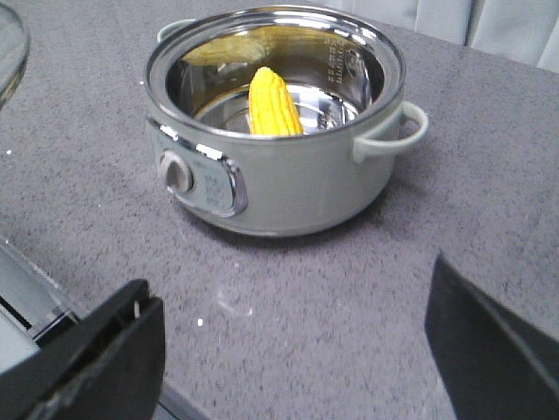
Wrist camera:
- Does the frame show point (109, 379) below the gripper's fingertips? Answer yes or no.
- Yes.
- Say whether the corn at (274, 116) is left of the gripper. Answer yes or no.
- Yes.
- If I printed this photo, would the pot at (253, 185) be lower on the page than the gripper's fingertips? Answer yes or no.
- No.
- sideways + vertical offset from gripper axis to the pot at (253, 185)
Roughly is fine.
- Left 3 centimeters / down 6 centimeters.
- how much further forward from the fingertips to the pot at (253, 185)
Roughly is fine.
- 25 centimeters.
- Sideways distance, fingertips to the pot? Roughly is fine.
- Left 3 centimeters.
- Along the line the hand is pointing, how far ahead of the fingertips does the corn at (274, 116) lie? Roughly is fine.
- 34 centimeters.
